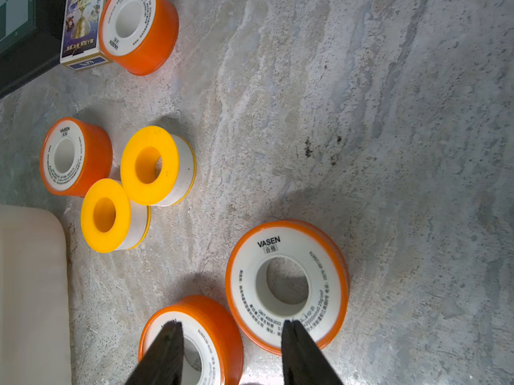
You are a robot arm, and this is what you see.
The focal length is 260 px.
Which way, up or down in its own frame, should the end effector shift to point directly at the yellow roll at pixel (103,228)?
down
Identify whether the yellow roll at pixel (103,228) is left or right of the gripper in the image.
left
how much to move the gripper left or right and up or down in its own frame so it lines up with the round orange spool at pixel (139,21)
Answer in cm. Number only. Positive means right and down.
-7.8, -11.0
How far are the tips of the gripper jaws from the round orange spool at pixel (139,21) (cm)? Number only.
23.7
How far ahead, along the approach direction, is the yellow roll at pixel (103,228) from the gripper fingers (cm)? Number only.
11.5
